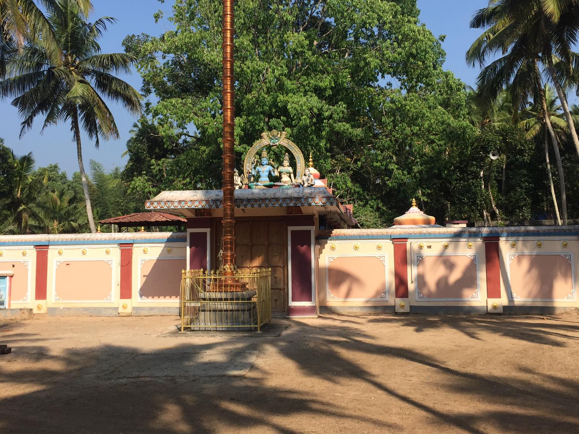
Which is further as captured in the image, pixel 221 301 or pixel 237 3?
pixel 237 3

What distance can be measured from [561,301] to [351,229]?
5.75 m

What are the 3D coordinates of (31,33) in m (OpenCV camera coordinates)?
(-7.59, -5.40, 16.78)

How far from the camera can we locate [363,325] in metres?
13.7

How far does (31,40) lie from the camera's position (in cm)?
1715

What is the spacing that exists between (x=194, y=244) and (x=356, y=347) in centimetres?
604

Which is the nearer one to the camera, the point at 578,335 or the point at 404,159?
the point at 578,335

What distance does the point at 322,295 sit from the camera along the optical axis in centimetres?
1628

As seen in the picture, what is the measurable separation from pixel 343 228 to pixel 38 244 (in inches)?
378

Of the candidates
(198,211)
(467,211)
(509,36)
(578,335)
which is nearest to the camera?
(578,335)

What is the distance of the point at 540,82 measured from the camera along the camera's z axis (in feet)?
78.5

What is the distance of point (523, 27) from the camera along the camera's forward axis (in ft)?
66.3

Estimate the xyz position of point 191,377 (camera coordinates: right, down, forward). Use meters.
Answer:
(-1.43, 2.33, 8.57)

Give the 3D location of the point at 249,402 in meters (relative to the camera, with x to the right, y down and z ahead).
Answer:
(-0.50, 2.30, 7.30)

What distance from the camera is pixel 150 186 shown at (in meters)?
25.2

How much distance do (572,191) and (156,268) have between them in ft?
95.7

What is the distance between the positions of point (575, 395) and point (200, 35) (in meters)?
19.2

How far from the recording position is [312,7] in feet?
82.6

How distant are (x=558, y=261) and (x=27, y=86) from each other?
21.3m

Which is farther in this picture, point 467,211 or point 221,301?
point 467,211

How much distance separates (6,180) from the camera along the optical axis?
3171 centimetres

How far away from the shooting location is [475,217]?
3073 centimetres

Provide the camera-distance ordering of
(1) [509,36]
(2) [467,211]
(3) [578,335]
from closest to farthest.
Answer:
(3) [578,335] < (1) [509,36] < (2) [467,211]
